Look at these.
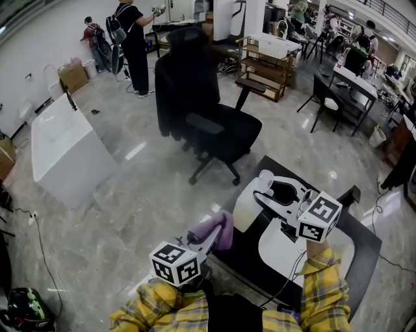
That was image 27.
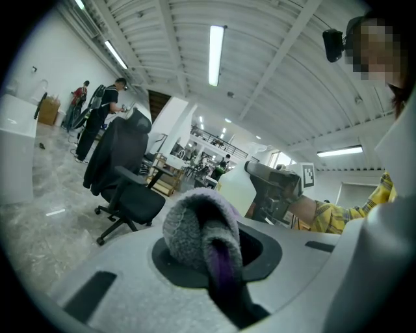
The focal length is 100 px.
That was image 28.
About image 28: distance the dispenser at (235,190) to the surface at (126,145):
95 cm
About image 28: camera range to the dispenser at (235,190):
20 cm
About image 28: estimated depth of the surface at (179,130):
273 cm
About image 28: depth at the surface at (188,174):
429 cm
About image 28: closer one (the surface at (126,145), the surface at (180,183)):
The surface at (126,145)
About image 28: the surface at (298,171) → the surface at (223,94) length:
291 cm
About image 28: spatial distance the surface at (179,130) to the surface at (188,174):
210 cm
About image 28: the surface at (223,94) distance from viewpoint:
231 cm
